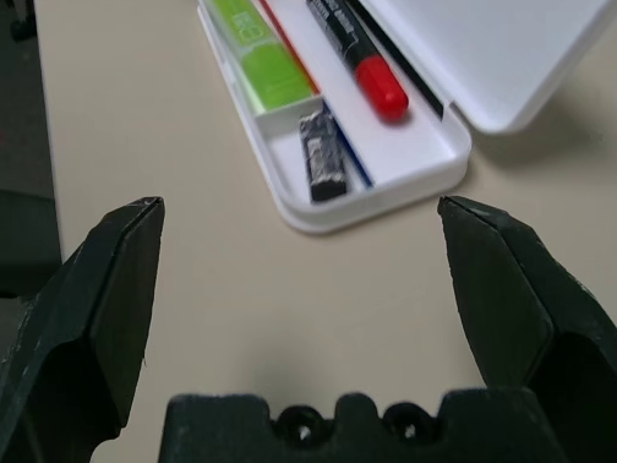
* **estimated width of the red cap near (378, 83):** 16mm
